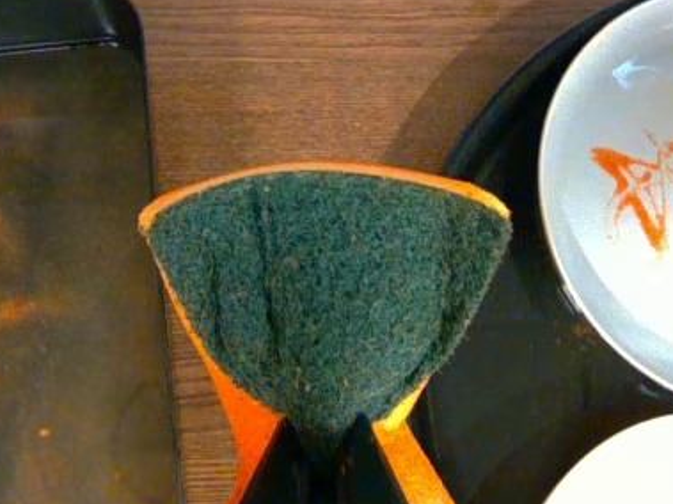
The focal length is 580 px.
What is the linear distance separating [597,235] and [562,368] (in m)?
0.061

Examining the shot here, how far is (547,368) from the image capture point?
25.1 centimetres

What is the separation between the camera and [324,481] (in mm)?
87

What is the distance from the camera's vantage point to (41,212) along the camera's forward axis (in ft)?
0.812

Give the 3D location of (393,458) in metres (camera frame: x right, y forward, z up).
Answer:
(0.008, 0.084, -0.030)

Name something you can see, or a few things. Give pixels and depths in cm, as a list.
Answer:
- green-and-orange sponge [329, 297]: 8.9 cm
- round tray [506, 401]: 24.7 cm

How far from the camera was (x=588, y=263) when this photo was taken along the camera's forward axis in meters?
0.256

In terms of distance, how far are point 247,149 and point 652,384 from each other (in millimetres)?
207

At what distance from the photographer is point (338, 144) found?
0.263m

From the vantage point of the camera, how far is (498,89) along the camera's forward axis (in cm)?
24.9

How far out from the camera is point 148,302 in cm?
24.5

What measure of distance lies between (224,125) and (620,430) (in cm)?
21.9

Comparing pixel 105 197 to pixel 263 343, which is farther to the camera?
pixel 105 197

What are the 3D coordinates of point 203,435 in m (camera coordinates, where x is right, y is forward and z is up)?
(-0.055, 0.240, -0.076)

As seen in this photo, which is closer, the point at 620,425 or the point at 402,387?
the point at 402,387

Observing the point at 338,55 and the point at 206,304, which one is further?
the point at 338,55

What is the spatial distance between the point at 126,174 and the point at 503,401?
191 mm

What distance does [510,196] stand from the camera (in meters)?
0.260
